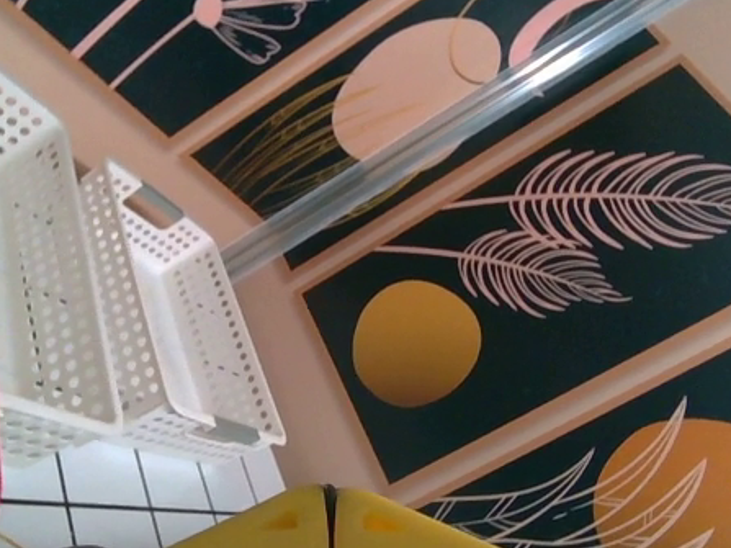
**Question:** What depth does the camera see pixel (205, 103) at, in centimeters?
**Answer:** 75.0 cm

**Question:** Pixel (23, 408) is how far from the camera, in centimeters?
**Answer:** 34.8 cm

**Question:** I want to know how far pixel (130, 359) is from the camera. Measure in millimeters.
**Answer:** 529 mm

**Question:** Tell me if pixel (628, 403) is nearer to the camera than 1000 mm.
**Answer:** yes

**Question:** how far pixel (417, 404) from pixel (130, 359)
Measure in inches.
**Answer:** 17.3 in

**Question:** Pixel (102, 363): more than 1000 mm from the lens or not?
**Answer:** no

